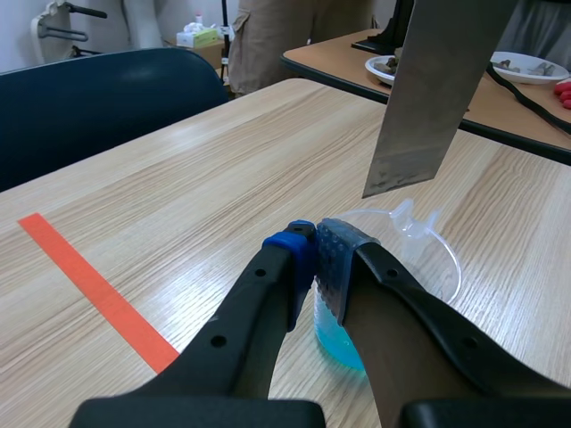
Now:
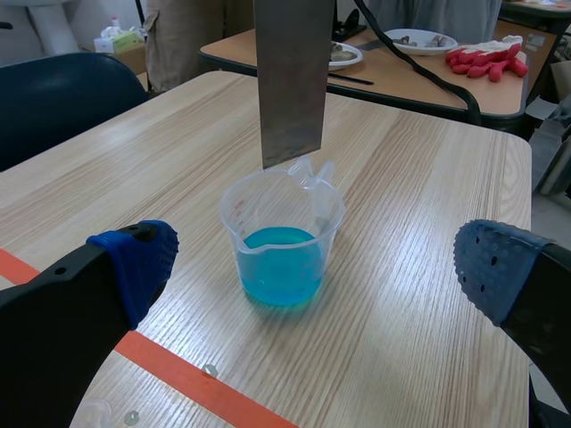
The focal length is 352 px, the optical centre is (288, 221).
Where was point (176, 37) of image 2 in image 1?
[259, 39]
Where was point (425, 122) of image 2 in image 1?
[529, 163]
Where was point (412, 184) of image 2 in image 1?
[516, 237]
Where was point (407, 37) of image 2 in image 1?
[507, 62]
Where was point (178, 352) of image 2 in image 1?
hidden
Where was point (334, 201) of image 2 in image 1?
[445, 260]
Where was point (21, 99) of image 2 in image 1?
[109, 89]
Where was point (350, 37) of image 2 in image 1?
hidden
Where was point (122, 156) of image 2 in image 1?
[197, 159]
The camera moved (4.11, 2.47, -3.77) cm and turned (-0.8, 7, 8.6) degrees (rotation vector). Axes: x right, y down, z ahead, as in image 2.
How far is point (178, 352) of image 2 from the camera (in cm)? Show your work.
Same point in image 1: hidden, so can't triangulate
Depth: about 26.8 cm
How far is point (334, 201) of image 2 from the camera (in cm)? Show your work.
Same point in image 1: (445, 260)
Lens distortion: small
Corrected for the turn = (445, 260) rotated by (0.8, -7, -8.6) degrees = (399, 234)
Parallax in x = 399 - 334 = 65 px
Pixels from centre = 399 - 288 = 111 px
Depth = (focal length * move right - pixels from centre * move ahead) / parallax = (352 * 4.11 - 111 * (-3.77)) / 65 = (1446.72 - (-418.47)) / 65 = 1865.19 / 65 = 28.7 cm
